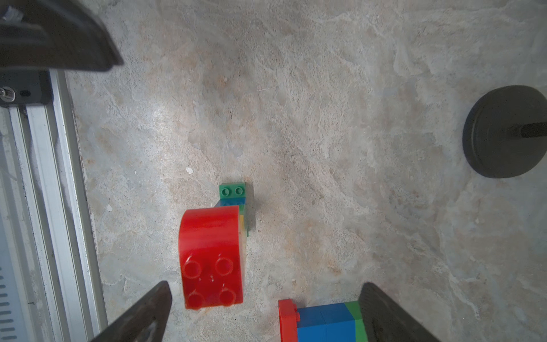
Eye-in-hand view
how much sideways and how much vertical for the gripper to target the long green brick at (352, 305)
Right: 121 millimetres, then down: 185 millimetres.
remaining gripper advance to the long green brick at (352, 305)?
108 millimetres.
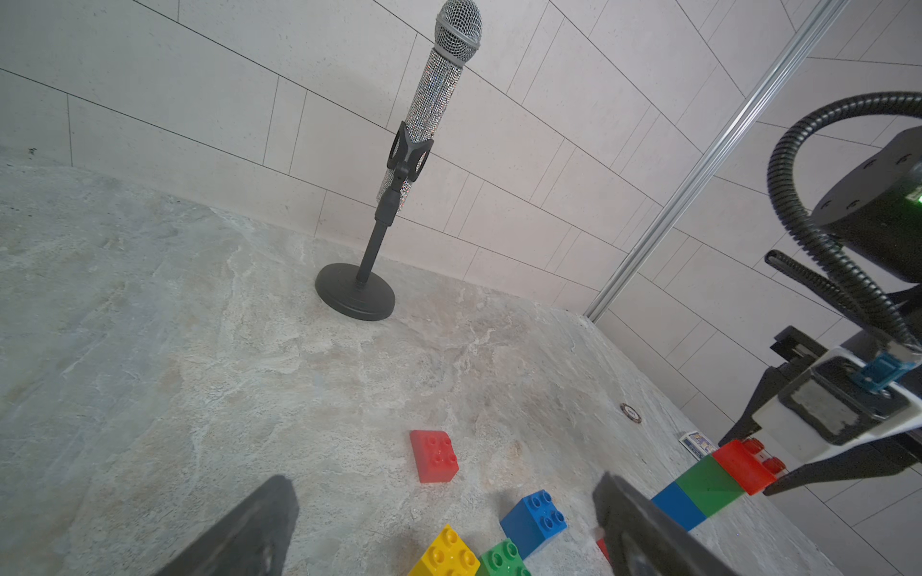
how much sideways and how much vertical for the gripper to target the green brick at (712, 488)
Right: 247 millimetres, then down: 192 millimetres.
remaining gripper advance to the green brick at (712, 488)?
132 millimetres.
